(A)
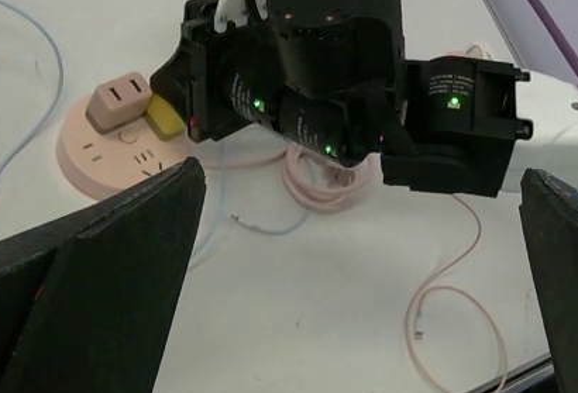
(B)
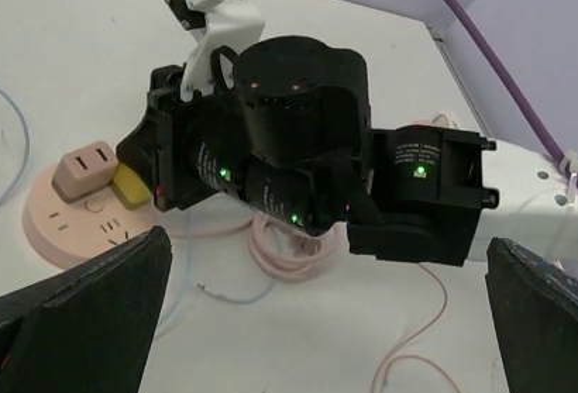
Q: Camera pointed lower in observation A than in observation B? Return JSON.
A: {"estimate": "yes"}
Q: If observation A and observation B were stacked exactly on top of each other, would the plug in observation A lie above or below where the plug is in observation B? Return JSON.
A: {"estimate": "above"}
